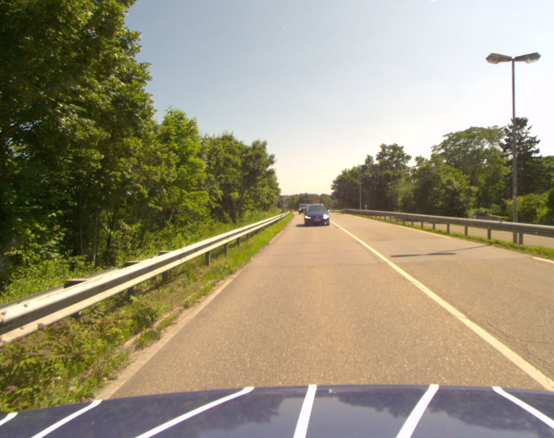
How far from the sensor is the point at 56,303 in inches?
173

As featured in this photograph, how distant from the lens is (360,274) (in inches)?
349

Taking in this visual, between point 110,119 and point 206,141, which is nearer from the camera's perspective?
point 110,119

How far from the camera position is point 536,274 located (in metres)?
7.78

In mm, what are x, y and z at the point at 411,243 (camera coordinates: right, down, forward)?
(5877, 1037, 15015)

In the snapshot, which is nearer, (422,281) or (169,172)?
(422,281)

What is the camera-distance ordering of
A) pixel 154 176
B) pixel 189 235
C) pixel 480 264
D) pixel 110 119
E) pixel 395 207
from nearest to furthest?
pixel 480 264 < pixel 110 119 < pixel 154 176 < pixel 189 235 < pixel 395 207

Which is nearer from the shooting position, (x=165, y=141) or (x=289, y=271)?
(x=289, y=271)

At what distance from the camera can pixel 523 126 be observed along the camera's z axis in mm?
72022

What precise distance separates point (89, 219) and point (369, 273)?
9740mm

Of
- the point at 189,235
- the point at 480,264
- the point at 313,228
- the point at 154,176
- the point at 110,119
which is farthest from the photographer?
the point at 313,228

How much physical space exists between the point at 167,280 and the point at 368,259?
6.43 metres

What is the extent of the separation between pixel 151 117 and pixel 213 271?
401cm

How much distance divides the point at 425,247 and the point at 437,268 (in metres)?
4.66

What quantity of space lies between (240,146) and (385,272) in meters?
26.3

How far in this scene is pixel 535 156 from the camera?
72.2m

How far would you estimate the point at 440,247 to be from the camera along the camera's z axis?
13.2m

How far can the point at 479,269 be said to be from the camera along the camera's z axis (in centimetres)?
867

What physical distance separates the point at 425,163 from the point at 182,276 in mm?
33001

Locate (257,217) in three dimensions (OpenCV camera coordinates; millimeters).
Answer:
(-1807, -267, 39291)

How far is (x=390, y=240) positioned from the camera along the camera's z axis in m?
16.3

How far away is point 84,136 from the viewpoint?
8.13 meters

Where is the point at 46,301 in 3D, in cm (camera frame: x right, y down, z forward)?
(-314, 112, 538)
